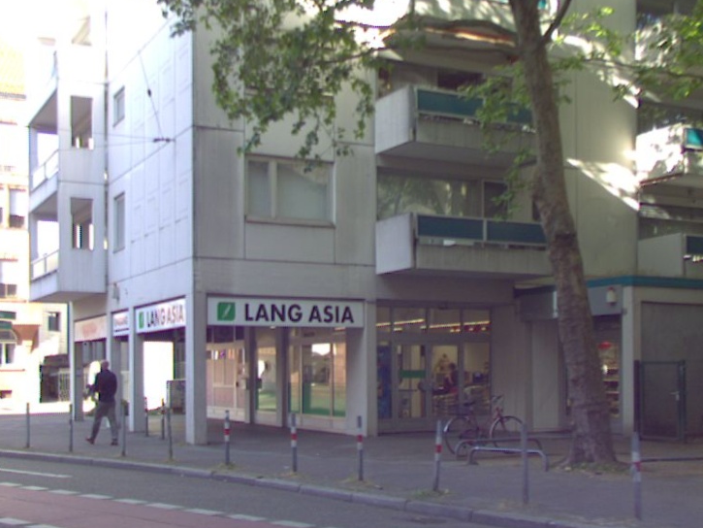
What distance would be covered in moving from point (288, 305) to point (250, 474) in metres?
7.08

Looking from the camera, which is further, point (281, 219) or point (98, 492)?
point (281, 219)

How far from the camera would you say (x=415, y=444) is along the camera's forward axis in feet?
68.1

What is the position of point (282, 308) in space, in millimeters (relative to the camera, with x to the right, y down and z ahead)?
(-1535, 970, 21641)

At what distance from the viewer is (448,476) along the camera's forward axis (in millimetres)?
14219

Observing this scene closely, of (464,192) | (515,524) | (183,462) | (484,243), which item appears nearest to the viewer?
(515,524)

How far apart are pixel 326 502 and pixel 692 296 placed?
491 inches

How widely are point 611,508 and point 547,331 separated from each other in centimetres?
1396

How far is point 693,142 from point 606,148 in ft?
7.04

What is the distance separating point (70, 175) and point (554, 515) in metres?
19.6

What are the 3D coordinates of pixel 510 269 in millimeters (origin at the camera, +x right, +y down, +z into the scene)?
(3649, 156, 22634)

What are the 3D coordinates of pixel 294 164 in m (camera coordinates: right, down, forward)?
(-1.31, -2.16, 22.22)

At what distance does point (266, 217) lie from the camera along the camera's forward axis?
2176 centimetres

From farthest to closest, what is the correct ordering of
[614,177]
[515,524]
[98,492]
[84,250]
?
[84,250] > [614,177] > [98,492] > [515,524]

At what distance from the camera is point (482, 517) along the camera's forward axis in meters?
10.8

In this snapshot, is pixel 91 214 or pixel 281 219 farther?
pixel 91 214

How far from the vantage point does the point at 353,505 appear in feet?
40.4

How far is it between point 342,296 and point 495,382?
9747 millimetres

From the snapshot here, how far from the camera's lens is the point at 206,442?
2029 cm

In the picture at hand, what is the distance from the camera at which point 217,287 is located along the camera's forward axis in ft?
68.4

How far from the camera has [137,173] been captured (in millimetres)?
24564

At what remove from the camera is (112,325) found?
26.6m

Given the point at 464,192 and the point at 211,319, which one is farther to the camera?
the point at 464,192
